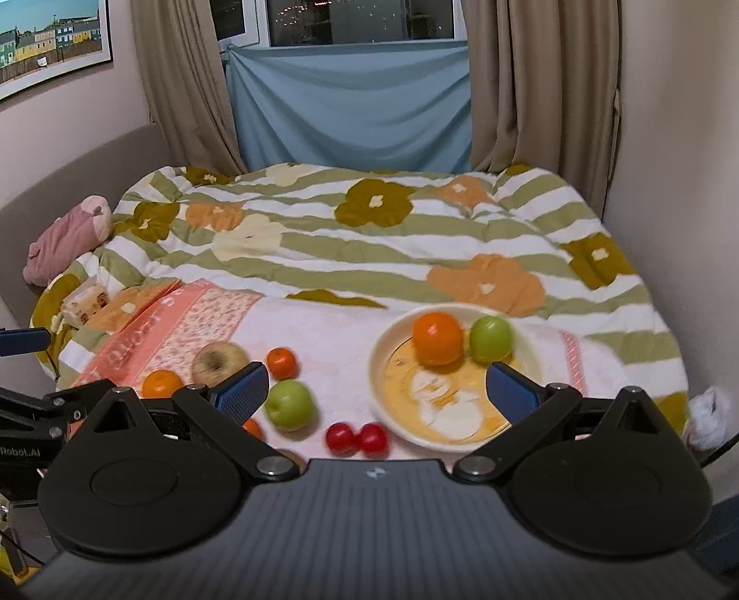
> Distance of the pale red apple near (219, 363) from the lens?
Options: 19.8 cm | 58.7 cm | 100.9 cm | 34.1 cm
34.1 cm
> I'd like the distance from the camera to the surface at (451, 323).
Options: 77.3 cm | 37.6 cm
37.6 cm
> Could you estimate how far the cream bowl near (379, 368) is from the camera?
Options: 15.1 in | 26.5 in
15.1 in
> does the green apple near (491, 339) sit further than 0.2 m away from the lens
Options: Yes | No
Yes
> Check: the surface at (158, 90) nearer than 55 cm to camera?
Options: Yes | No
No
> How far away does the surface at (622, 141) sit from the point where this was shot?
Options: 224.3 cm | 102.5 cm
102.5 cm
